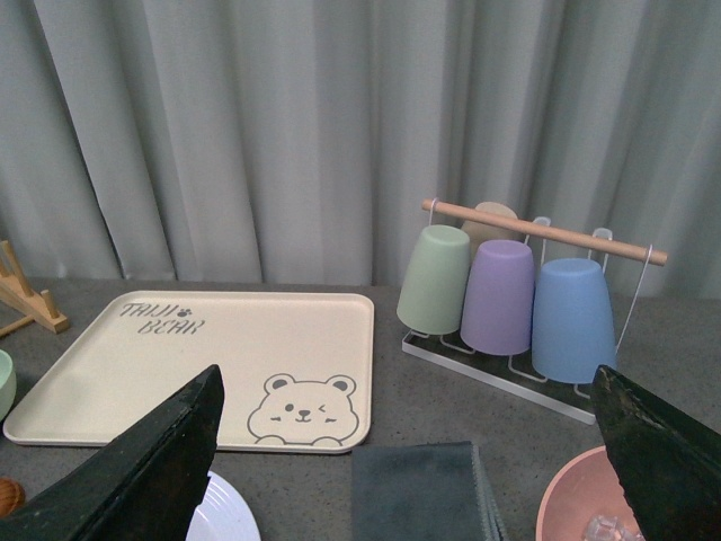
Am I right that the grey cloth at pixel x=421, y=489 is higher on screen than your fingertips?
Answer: no
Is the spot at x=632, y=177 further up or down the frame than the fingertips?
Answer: up
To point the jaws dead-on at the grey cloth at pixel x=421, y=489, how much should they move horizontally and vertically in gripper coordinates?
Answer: right by 4.4 centimeters; down by 28.6 centimeters
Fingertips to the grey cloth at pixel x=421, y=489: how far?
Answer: 33.4 centimeters
